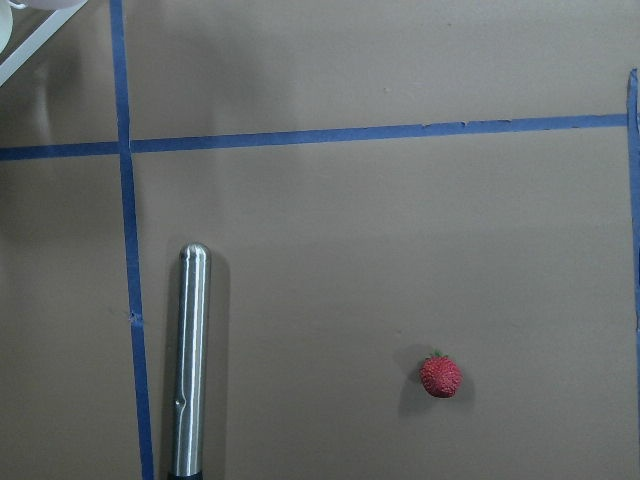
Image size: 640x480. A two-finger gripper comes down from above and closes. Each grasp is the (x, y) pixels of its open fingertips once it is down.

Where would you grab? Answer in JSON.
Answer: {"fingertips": [[411, 394], [462, 352]]}

